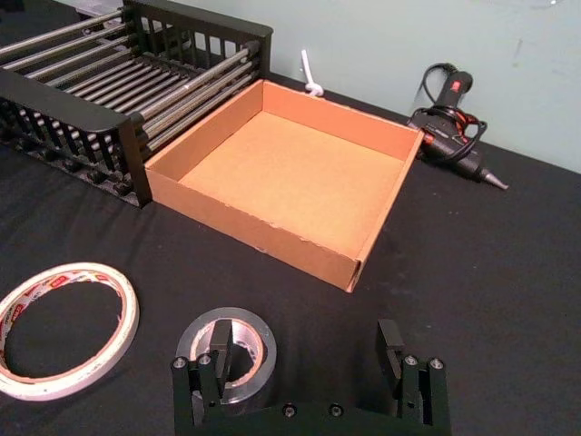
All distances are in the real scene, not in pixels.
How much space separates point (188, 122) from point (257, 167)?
0.08 metres

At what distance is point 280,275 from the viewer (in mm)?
282

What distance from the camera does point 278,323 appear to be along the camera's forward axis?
0.25 meters

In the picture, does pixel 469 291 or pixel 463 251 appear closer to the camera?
pixel 469 291

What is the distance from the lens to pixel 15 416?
7.96 inches

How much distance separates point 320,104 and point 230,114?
4.09 inches

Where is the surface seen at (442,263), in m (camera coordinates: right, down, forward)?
(0.127, 0.035, 0.303)

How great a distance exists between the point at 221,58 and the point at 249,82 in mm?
60

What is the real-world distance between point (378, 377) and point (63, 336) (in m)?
0.21

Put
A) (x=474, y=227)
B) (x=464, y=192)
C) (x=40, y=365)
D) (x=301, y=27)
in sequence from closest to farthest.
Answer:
(x=40, y=365)
(x=474, y=227)
(x=464, y=192)
(x=301, y=27)

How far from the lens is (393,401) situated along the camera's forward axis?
223mm

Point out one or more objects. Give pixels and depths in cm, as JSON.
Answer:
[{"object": "silver tape", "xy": [265, 371], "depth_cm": 21.3}]

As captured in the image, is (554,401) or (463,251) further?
(463,251)

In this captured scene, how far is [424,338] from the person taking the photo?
25.4 cm

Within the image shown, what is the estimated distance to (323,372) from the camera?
233 mm

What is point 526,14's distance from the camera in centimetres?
36.0

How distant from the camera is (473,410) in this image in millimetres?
223

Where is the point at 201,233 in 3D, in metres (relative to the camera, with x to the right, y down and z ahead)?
(-0.078, 0.009, 0.306)
